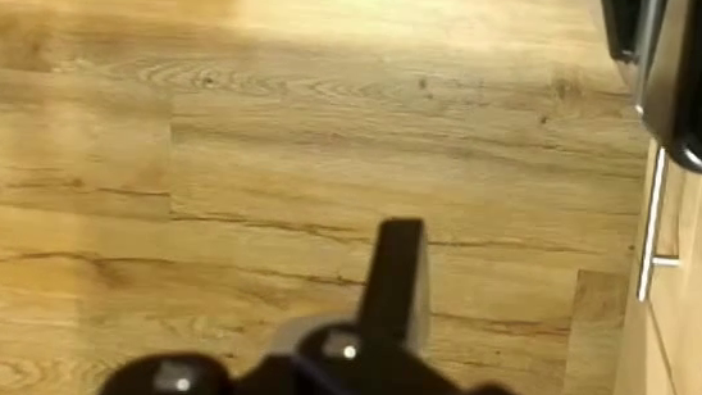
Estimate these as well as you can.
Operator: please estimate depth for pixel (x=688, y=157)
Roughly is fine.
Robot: 0.20 m
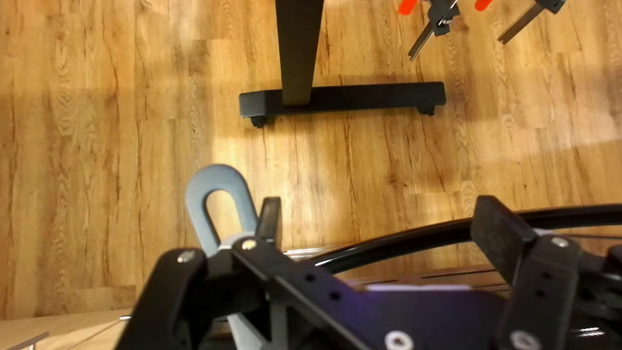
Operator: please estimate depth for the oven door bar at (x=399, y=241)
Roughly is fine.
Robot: 0.33 m
